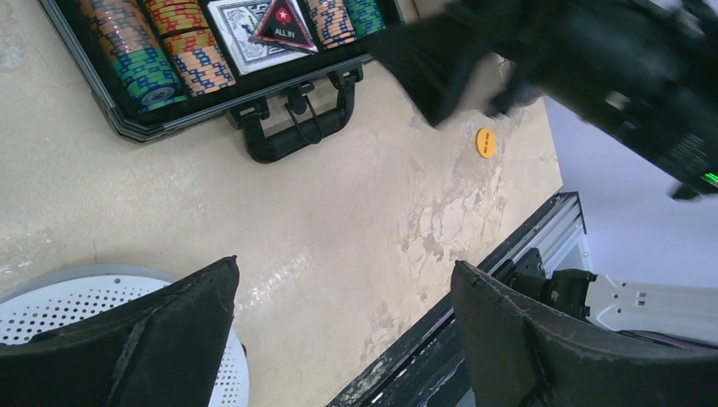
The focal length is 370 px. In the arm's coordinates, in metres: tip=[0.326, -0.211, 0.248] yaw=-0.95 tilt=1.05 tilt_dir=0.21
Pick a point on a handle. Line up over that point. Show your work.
Handle: at (267, 147)
Spot straight below the gripper: (210, 248)
Error right in the picture ≈ 0.043 m
Error up in the picture ≈ 0.097 m
Picture right, in the arm's axes = (cos(yaw), sin(yaw)) = (cos(-0.95), sin(-0.95)) = (0.582, -0.813)
Picture up, in the arm's axes = (-sin(yaw), cos(yaw)) = (0.813, 0.582)
Move = error right * picture right + error up * picture up = 0.043 * (0.582, -0.813) + 0.097 * (0.813, 0.582) = (0.104, 0.021) m
Target = tip + move = (0.326, -0.211) + (0.104, 0.021) = (0.430, -0.190) m
Distance to move = sqrt(0.104^2 + 0.021^2) = 0.106 m
Lined up before the move (within 0.02 m)? 0.106 >= 0.02, so no
